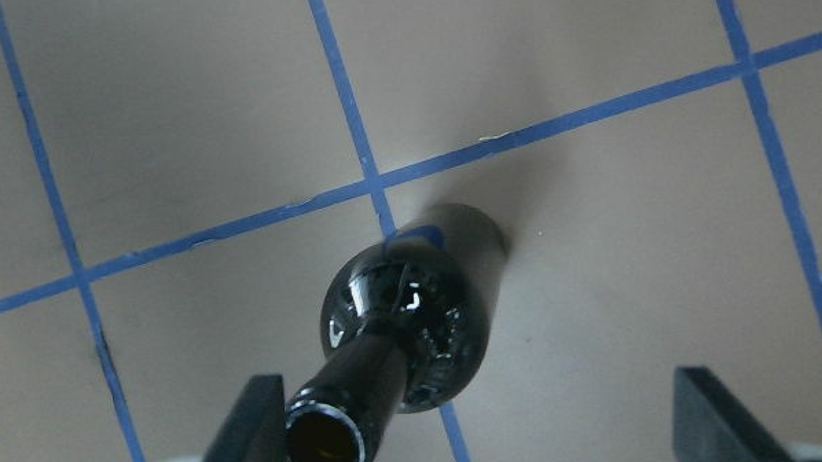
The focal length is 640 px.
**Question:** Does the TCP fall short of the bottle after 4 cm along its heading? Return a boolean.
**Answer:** true

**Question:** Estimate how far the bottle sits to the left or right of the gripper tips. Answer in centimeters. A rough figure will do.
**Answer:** left 2 cm

